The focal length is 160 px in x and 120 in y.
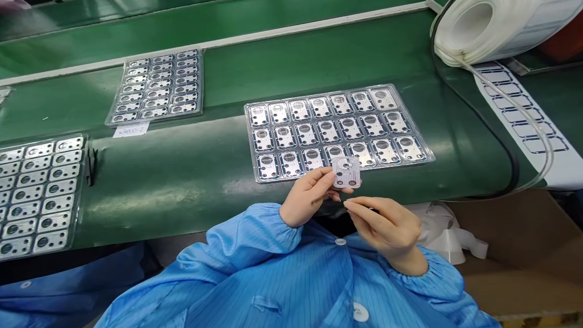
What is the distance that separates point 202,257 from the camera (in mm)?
243

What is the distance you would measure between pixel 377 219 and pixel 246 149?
0.867 ft

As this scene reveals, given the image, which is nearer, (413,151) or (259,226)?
(259,226)

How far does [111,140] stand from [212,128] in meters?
0.239

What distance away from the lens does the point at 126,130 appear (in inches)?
13.62

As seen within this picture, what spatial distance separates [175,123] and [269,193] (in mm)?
304

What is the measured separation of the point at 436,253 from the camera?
28.0 centimetres

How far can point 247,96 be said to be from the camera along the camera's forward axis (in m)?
0.376

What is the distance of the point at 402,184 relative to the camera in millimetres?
315

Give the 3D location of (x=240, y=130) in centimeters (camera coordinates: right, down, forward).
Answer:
(-11.2, -9.8, 34.2)

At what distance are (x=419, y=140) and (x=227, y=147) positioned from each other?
0.371m

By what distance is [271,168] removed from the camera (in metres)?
0.306

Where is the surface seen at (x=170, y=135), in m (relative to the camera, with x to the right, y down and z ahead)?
(-0.273, -0.086, 0.341)

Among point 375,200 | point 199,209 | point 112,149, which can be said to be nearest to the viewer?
point 375,200

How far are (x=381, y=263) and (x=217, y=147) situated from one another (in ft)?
1.287

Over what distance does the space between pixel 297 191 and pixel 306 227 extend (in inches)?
6.39

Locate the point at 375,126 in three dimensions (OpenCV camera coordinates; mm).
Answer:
(162, -98, 330)

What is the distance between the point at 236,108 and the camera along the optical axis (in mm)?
360

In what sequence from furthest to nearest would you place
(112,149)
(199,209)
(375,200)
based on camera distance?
(112,149), (199,209), (375,200)

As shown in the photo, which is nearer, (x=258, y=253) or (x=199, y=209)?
(x=258, y=253)

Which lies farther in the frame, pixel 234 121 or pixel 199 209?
pixel 234 121

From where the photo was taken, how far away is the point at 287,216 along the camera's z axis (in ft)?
0.761

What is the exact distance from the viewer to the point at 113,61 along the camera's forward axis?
41.4 cm
